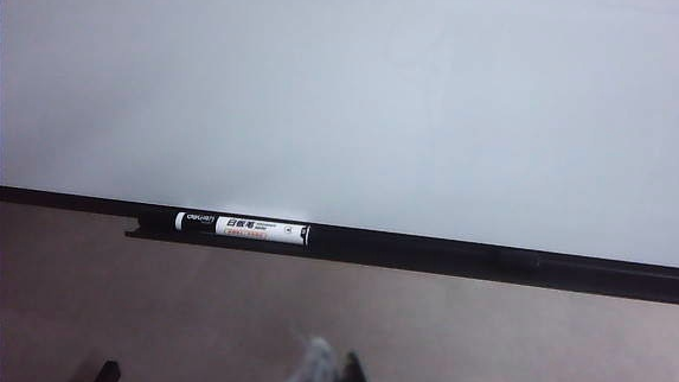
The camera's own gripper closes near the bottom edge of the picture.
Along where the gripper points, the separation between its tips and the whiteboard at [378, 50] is 11.6 inches.
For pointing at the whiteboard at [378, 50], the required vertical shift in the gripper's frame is down.
